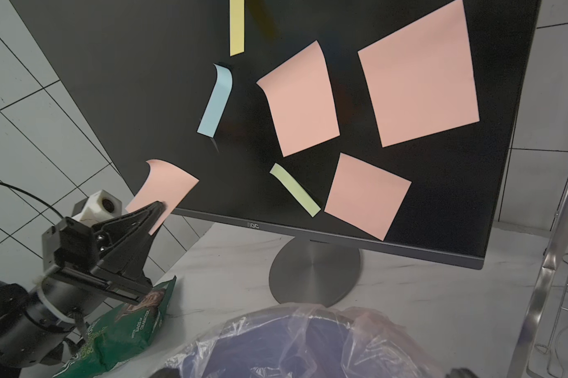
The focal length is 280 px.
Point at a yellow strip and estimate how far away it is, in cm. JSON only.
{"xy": [277, 170], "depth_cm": 34.5}
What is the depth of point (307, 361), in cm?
20.4
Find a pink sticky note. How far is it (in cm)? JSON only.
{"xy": [417, 66], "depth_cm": 21.5}
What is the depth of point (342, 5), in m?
0.22
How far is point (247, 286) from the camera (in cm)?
61.9
